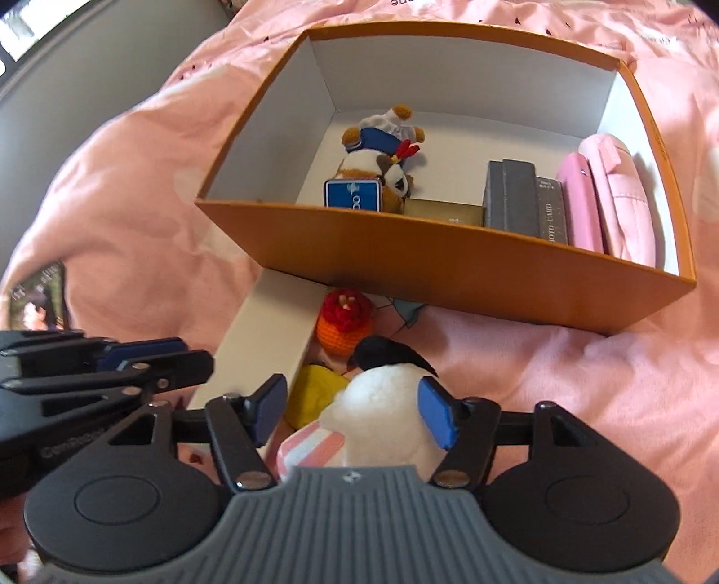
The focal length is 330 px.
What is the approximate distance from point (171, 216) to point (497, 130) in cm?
33.0

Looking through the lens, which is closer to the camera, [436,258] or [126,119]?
[436,258]

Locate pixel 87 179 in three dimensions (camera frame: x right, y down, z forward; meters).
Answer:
(-0.260, -0.121, 0.231)

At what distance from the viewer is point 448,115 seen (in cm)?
31.2

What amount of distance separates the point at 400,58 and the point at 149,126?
27.4 cm

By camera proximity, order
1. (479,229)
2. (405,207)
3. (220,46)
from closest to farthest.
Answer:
(479,229) → (405,207) → (220,46)

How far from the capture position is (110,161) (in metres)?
0.244

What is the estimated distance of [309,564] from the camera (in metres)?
0.036

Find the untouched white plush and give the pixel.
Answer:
[383, 404]

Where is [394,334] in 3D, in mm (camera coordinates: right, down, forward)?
(30, 24, 256)

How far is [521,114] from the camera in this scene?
10.95 inches

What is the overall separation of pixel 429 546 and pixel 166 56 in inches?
77.22

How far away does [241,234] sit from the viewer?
0.220m

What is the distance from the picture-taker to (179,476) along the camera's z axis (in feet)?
0.172

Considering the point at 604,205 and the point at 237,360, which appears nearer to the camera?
the point at 604,205

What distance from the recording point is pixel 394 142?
25.0 centimetres

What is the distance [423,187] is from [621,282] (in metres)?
0.192

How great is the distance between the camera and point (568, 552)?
3.3cm

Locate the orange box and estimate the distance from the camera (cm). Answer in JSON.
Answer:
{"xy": [440, 265], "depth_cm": 18.8}
